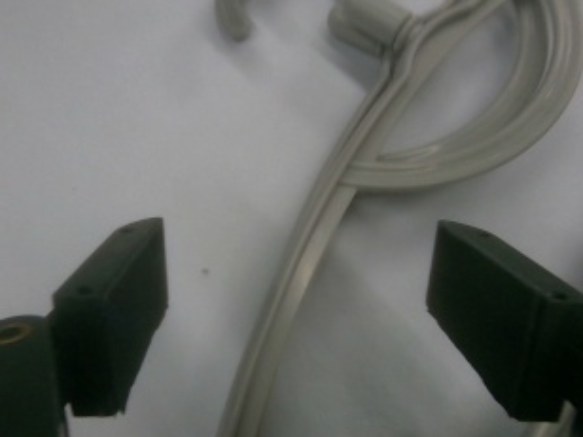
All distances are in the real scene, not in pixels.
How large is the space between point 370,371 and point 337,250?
0.131ft

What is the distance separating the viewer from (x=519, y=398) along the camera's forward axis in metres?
0.074

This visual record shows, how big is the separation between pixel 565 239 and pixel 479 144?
4.3 centimetres

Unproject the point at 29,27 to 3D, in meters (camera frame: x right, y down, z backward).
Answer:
(-0.119, -0.087, -0.176)

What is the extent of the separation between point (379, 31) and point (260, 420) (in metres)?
0.139

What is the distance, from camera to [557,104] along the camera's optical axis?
5.70 inches

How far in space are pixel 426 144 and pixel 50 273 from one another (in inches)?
5.55

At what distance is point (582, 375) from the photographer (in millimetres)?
69

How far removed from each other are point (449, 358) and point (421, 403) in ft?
0.055

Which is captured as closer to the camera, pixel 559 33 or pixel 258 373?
pixel 258 373

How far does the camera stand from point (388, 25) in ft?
0.487

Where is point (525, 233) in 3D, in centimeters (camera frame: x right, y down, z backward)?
(7.9, 0.5, -14.6)

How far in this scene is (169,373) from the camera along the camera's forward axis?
0.426 ft

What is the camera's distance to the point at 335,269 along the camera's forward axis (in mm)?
142

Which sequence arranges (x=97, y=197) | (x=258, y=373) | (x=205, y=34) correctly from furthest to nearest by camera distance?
1. (x=205, y=34)
2. (x=97, y=197)
3. (x=258, y=373)

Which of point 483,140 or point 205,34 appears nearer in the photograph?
point 483,140

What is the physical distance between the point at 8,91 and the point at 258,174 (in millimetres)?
115

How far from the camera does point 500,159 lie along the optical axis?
13.9cm

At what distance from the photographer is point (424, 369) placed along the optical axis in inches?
5.18

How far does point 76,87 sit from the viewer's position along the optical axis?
0.545 ft

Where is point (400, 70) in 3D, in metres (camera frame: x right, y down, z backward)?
(0.037, -0.051, -0.143)

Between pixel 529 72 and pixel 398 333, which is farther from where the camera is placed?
pixel 529 72

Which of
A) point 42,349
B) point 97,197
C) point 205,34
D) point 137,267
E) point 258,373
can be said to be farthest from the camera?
point 205,34
